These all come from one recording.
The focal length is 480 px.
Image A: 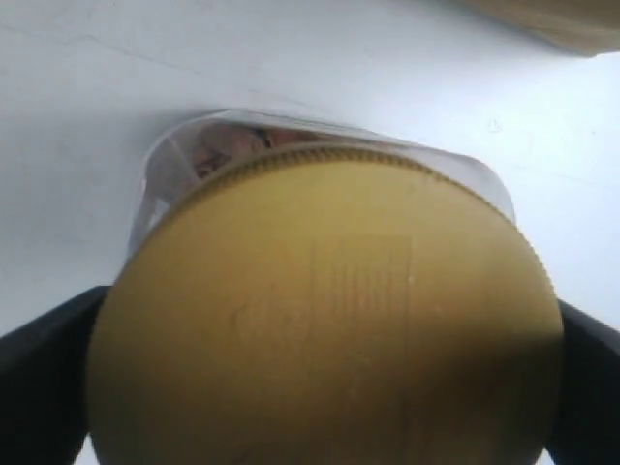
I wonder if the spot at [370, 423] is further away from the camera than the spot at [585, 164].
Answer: Nope.
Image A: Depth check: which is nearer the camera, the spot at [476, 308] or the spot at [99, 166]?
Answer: The spot at [476, 308].
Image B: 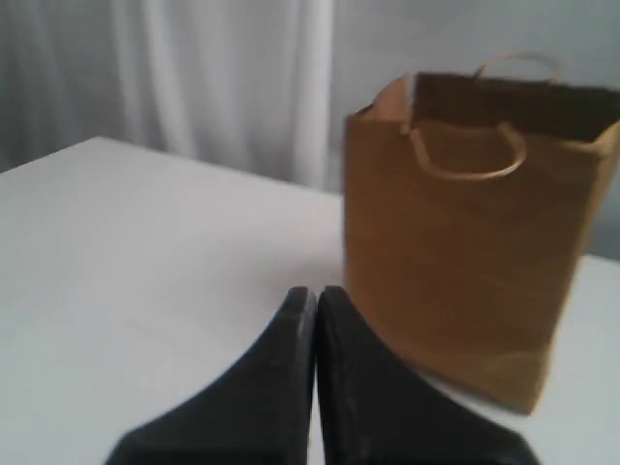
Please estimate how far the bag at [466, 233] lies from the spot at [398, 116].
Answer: 6.1 inches.
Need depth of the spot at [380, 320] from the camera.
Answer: 19.0 inches.
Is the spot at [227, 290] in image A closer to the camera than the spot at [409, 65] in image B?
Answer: Yep.
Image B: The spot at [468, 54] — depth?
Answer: 28.2 inches.
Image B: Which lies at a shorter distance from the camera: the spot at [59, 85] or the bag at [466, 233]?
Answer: The bag at [466, 233].
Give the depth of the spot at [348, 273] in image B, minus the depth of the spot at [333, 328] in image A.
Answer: 16.1 inches.
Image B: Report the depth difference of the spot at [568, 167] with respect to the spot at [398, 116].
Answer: -6.0 inches.
